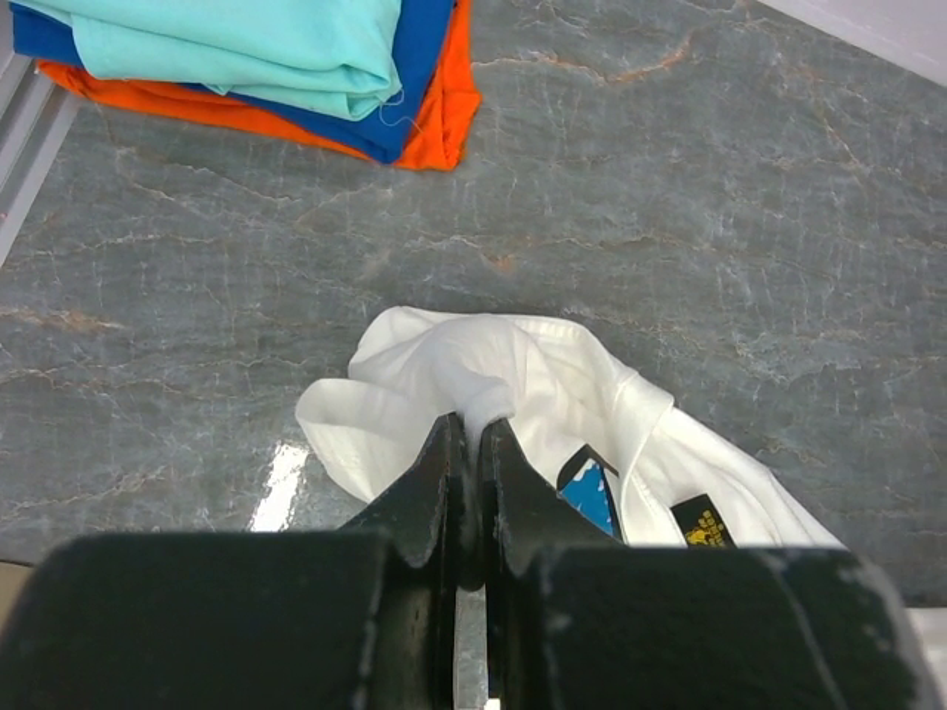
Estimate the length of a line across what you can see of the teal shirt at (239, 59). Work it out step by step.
Actual size ≈ 14.9 cm
Edge pixels: (82, 59), (391, 59)
Apparent size = 391 - 82 = 309 px
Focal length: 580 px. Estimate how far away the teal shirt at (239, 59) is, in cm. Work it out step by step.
Distance = focal length · actual size / apparent size = 580 · 14.9 / 309 = 28.0 cm
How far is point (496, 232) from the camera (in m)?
0.365
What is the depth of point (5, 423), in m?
0.299
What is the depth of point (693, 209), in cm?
39.4
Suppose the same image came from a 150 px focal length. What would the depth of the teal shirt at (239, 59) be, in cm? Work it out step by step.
Distance = focal length · actual size / apparent size = 150 · 14.9 / 309 = 7.2 cm
